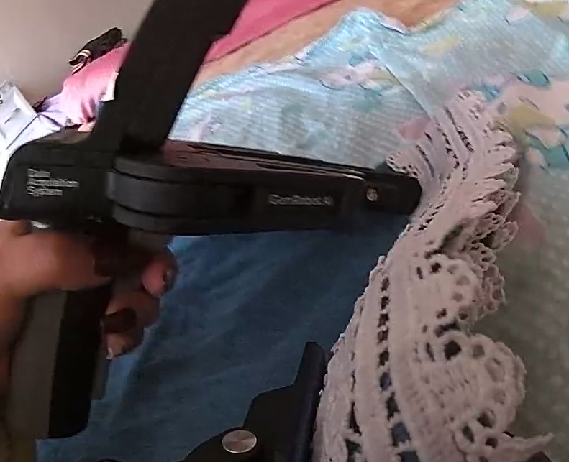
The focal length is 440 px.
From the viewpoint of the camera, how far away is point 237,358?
0.619 feet

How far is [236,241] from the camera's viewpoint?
25.3 cm

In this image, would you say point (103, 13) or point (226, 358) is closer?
point (226, 358)

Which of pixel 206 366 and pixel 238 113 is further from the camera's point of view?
pixel 238 113

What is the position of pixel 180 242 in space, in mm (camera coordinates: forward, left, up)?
(281, 67, -7)

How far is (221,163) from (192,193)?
0.016 m

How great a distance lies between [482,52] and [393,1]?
28.3 cm

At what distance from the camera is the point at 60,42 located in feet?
7.476

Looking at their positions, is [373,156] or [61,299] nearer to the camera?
[61,299]

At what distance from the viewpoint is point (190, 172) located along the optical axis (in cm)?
12.1

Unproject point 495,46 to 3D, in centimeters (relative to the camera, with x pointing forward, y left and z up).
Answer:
(29.1, -15.6, 14.6)

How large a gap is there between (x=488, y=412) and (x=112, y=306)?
0.144 metres

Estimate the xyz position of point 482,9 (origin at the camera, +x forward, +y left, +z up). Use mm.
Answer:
(342, -173, 209)

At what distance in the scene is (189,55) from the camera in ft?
0.425

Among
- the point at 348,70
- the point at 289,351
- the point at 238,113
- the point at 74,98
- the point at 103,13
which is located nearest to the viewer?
the point at 289,351

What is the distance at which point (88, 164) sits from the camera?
0.123 meters

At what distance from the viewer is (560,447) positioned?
96 mm

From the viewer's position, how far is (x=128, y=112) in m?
0.128

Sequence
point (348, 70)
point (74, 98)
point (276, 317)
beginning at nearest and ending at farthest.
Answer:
1. point (276, 317)
2. point (348, 70)
3. point (74, 98)

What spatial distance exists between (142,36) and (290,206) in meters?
0.072

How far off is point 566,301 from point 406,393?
97 millimetres

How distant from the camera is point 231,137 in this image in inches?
16.54

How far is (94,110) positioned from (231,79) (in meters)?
0.647
